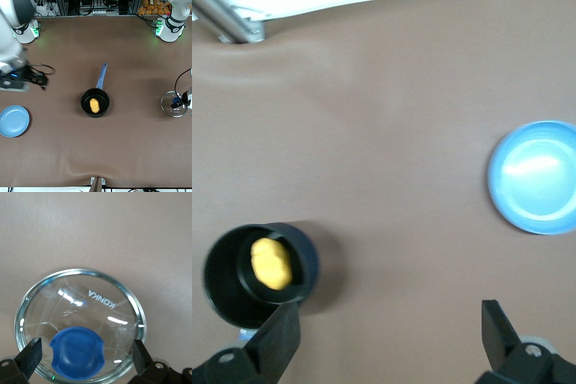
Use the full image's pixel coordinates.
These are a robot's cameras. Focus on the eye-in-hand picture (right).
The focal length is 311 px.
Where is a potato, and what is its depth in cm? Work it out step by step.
Pixel: (270, 265)
Opposite edges: (266, 237), (275, 289)
Size in pixels = √((275 − 266)² + (289 − 237)²) = 53 px
Physical size ≈ 9.1 cm
Depth = focal length × physical size ÷ size in pixels = 311 × 9.1 ÷ 53 = 53.4 cm
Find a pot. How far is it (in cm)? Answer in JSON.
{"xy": [311, 268], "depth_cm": 50.7}
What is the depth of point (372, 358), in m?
0.562
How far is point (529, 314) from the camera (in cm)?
55.3
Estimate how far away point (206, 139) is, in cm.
57.4
